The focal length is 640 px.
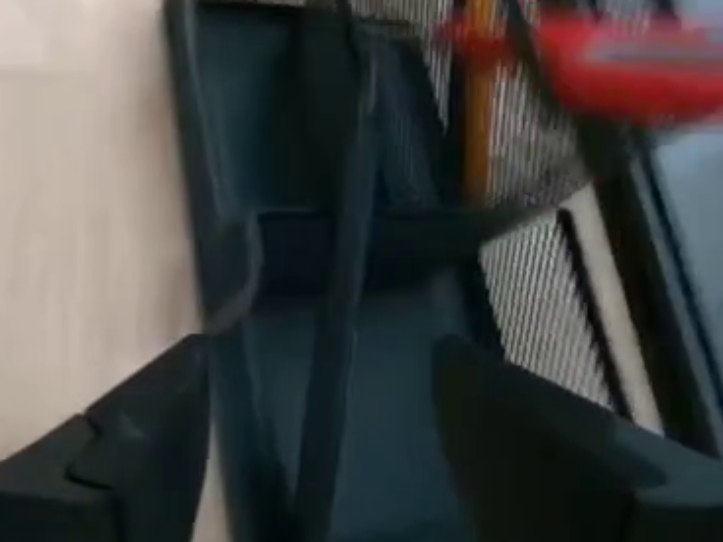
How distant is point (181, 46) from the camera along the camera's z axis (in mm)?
195

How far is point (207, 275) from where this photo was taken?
185 mm

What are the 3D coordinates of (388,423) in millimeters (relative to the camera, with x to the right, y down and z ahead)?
(8, 48, 207)

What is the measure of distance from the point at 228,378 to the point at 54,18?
0.13 meters

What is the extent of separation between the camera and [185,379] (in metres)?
0.08

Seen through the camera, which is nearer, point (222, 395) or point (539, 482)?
point (539, 482)

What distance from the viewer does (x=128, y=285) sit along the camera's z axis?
18.1 cm

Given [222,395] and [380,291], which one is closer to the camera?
[222,395]

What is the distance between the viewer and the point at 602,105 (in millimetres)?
127

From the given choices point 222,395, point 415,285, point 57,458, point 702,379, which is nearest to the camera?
point 57,458

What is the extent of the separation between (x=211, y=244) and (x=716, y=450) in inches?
7.70

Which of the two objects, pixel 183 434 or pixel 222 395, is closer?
pixel 183 434

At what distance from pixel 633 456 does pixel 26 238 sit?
6.36 inches

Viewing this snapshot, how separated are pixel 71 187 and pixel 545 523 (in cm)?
15.9

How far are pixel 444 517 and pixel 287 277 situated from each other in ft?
0.30

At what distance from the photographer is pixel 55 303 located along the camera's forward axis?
0.17 metres

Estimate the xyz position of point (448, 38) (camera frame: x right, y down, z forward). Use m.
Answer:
(0.023, -0.062, 0.173)

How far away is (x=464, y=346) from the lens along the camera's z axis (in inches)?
3.98

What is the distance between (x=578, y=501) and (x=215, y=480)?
0.13 metres

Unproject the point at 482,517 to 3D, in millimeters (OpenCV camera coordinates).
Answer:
(16, 34, 93)

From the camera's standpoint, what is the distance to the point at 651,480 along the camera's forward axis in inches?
2.54

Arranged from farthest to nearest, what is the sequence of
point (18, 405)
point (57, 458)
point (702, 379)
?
point (702, 379) → point (18, 405) → point (57, 458)

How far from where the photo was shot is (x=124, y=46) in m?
0.20
